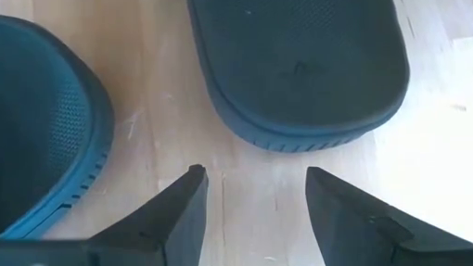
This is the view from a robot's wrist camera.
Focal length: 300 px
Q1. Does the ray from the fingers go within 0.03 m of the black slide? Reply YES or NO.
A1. NO

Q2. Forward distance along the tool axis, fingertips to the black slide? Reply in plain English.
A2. The black slide lies ahead of the gripper tips, along the gripper axis, by 0.021 m.

